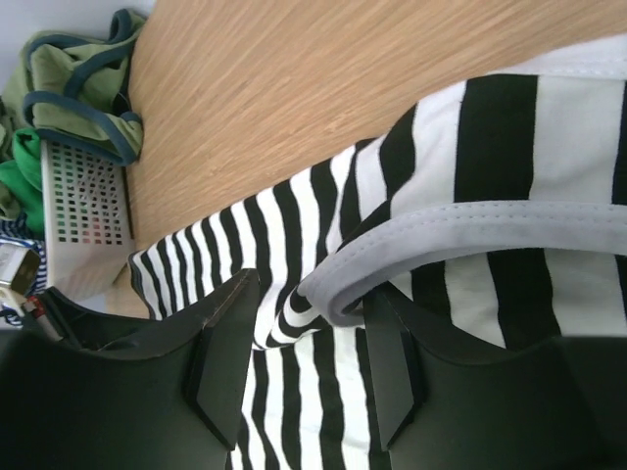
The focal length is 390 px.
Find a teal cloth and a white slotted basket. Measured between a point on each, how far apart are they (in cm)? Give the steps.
Teal cloth: pixel (21, 173), depth ~ 48.7 cm
White slotted basket: pixel (90, 244), depth ~ 48.3 cm
Gap in the image plane ~ 12.9 cm
Depth gap = 48.7 - 48.3 = 0.4 cm
Straight-line distance = sqrt(gap in the image plane**2 + depth gap**2) = sqrt(12.9**2 + 0.4**2) = 12.9 cm
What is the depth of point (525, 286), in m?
0.132
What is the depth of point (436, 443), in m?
0.068
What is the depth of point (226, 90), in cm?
31.1
